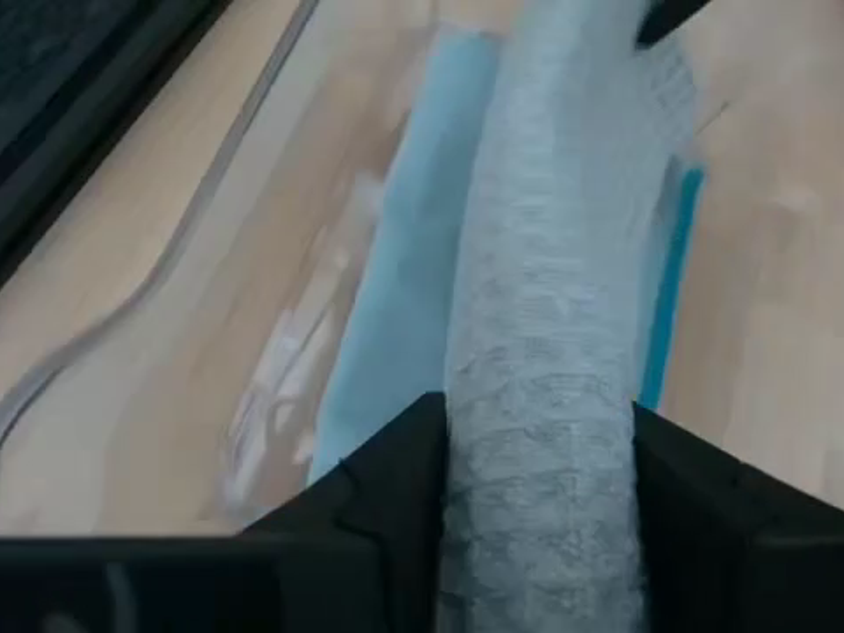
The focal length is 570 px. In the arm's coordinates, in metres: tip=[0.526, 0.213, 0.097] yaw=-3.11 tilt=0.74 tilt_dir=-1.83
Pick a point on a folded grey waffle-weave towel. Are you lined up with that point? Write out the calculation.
Folded grey waffle-weave towel: at (542, 334)
Spot straight below the gripper: (524, 420)
Gap right in the picture: about -0.005 m, ignoring height (the point only appears right of the landing spot because of the viewpoint)
Gap up in the picture: about 0.010 m
Picture right, in the arm's axes = (cos(yaw), sin(yaw)) = (cos(-3.11), sin(-3.11)) = (-1.000, -0.032)
Picture up, in the arm's axes = (-sin(yaw), cos(yaw)) = (0.032, -1.000)
Move = gap right * picture right + gap up * picture up = -0.005 * (-1.000, -0.032) + 0.010 * (0.032, -1.000) = (0.005, -0.010) m
New position = tip + move = (0.526, 0.213) + (0.005, -0.010) = (0.531, 0.203) m
Length of the move = sqrt(0.005^2 + (-0.010)^2) = 0.011 m
Lined up (within 0.02 m)? 0.011 < 0.02, so yes
